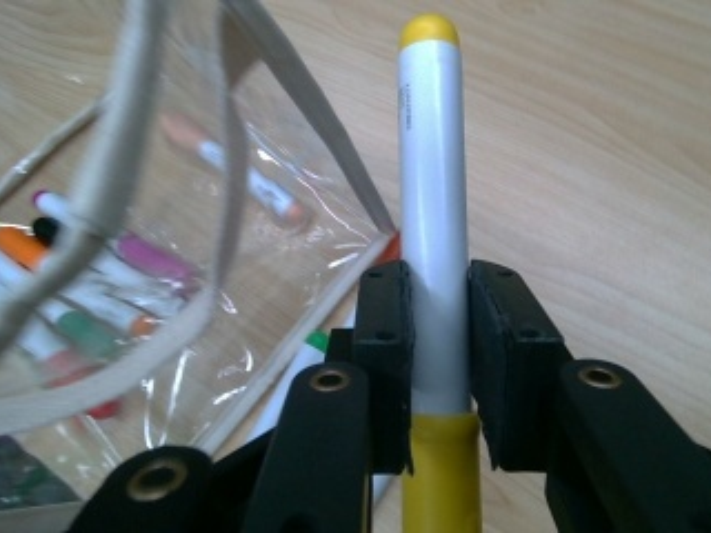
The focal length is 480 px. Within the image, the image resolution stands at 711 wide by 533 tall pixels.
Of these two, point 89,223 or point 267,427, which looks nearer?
point 89,223

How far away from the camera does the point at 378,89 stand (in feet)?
1.10

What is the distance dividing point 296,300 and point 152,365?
148mm

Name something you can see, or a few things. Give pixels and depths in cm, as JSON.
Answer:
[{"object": "yellow marker", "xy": [434, 200], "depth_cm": 11.4}]

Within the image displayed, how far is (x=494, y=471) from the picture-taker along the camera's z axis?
23.8 centimetres

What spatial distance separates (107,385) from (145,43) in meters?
0.09

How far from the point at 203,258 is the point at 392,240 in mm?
121

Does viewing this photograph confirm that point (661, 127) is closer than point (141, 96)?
No

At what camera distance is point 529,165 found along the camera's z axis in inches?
11.63

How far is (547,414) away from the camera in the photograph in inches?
2.99

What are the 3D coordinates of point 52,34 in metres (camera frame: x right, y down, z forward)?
(-0.245, -0.188, 0.412)

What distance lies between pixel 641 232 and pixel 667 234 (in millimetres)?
15

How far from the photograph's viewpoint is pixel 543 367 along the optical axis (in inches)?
2.93

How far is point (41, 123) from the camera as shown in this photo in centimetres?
37.8

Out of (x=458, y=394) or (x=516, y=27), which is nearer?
(x=458, y=394)

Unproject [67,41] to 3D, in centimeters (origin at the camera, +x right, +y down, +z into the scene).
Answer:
(-22.9, -18.1, 40.6)

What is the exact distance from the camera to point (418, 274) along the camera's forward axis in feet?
0.36

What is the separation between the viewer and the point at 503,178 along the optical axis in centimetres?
29.5
